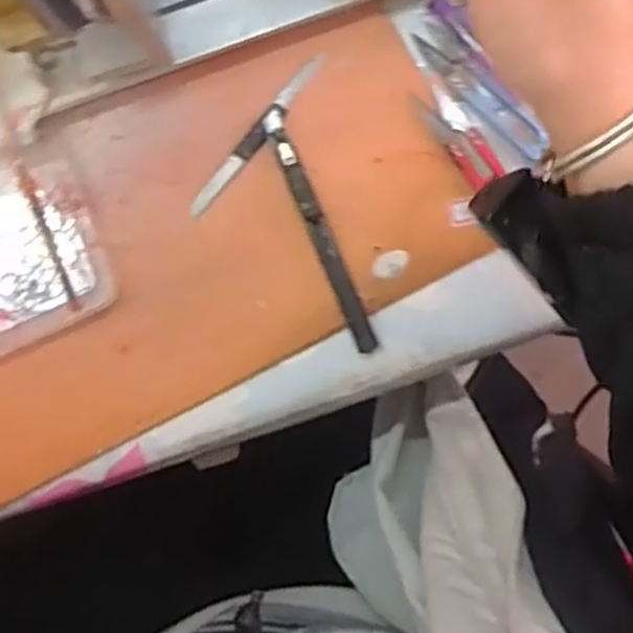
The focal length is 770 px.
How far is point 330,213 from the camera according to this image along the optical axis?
41.6 centimetres

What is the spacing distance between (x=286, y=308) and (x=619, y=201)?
19.8 cm

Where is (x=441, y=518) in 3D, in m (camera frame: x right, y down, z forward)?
(0.057, 0.088, 0.383)

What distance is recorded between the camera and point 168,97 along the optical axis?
42.9cm

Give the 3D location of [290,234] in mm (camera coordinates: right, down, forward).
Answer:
(-14, -45, 413)

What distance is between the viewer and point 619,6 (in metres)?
0.237

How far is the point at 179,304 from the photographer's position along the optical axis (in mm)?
420

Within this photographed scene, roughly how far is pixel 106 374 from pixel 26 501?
2.81 inches

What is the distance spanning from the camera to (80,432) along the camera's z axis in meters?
0.417

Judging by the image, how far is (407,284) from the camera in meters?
0.413

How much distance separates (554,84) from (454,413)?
237 mm

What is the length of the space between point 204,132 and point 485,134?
157 mm

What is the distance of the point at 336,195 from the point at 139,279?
0.114 metres

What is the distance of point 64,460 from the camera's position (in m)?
0.416

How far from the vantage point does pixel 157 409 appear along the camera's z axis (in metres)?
0.417

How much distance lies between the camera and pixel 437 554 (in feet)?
1.170

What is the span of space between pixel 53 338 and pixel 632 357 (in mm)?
285

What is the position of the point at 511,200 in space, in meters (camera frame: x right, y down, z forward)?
(0.083, -0.050, 0.325)
